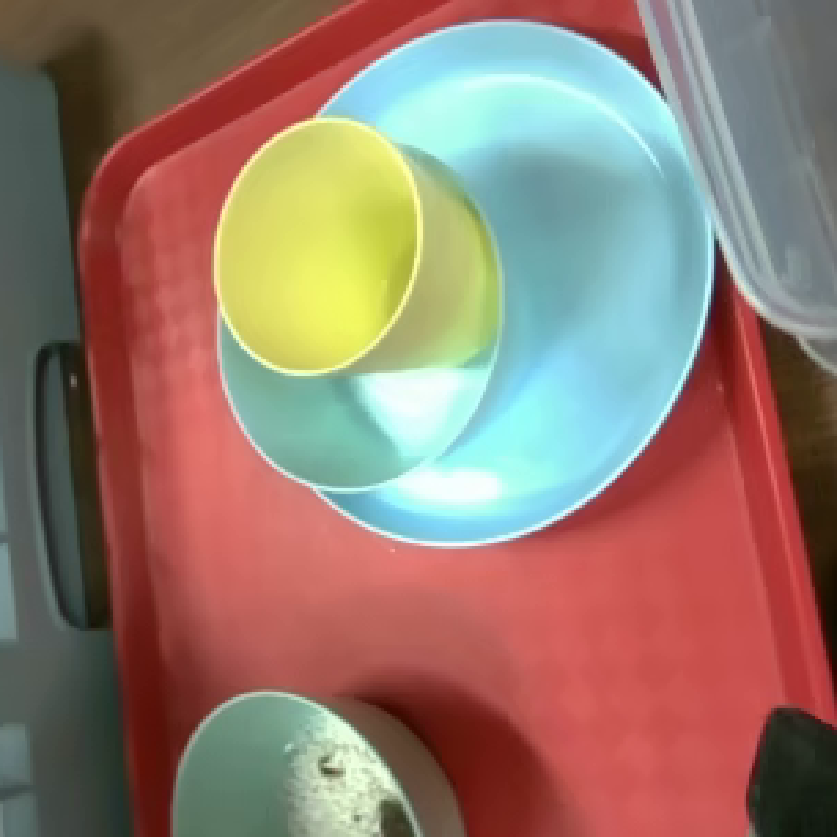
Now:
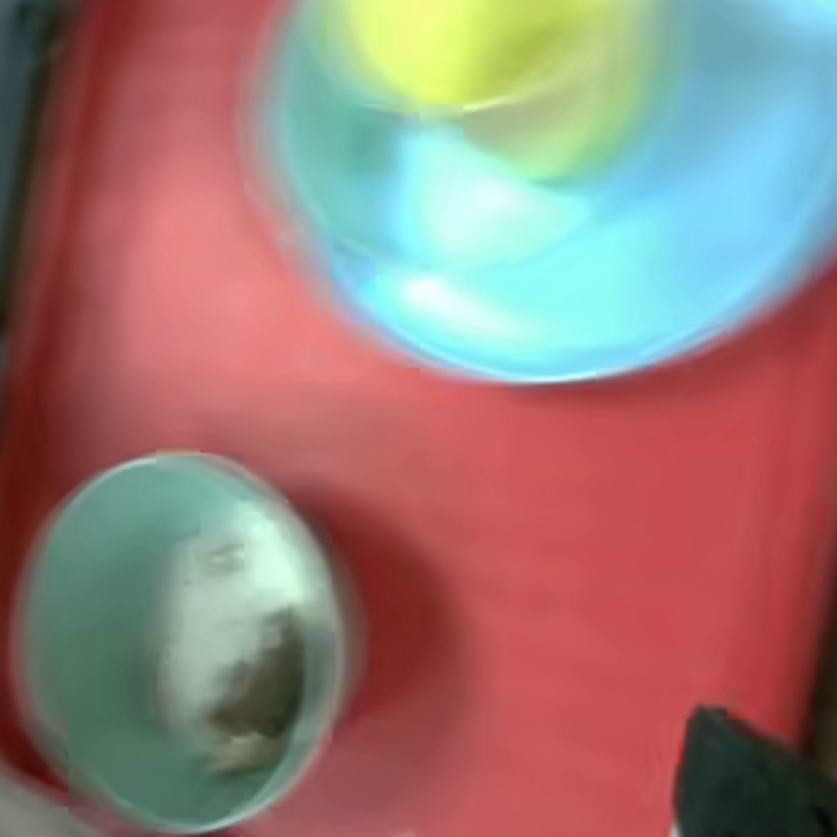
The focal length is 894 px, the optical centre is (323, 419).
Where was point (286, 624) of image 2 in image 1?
[397, 812]
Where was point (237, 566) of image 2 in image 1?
[345, 766]
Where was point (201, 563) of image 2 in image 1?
[320, 769]
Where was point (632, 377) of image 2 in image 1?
[603, 499]
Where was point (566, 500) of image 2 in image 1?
[590, 626]
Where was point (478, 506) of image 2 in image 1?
[520, 653]
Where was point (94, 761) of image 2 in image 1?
out of view
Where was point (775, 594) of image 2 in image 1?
[793, 659]
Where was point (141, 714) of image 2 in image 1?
out of view
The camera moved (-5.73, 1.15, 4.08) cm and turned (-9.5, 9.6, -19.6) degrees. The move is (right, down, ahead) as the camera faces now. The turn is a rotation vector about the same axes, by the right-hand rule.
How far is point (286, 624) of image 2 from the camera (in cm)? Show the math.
Match in image 1: (397, 812)
Lens distortion: small
With the camera's turn undone = (397, 812) rotated by (9.5, -9.6, 19.6) degrees = (144, 629)
Parallax in x = 144 - 286 = -142 px
Pixels from centre = 144 - 323 = -179 px
Depth = (focal length · move right - pixels from centre · move ahead) / parallax = (894 · (-5.73) - (-179) · 4.08) / (-142) = (-5122.62 - (-730.32)) / (-142) = -4392.3 / (-142) = 30.9 cm
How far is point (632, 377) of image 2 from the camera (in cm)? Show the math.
Match in image 1: (603, 499)
Lens distortion: small
With the camera's turn undone = (603, 499) rotated by (9.5, -9.6, 19.6) degrees = (430, 414)
Parallax in x = 430 - 632 = -202 px
Pixels from centre = 430 - 323 = 107 px
Depth = (focal length · move right - pixels from centre · move ahead) / parallax = (894 · (-5.73) - 107 · 4.08) / (-202) = (-5122.62 - 436.56) / (-202) = -5559.18 / (-202) = 27.5 cm
